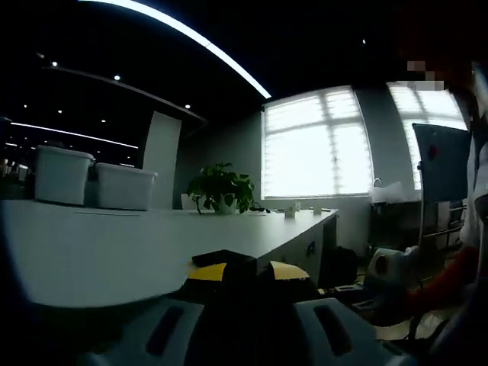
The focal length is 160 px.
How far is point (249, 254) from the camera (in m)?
0.179
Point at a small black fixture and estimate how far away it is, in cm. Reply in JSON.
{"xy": [223, 259], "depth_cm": 14.6}
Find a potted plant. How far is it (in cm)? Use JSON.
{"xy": [221, 189], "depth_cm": 95.4}
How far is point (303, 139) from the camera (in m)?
2.380
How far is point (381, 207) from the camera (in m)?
1.390
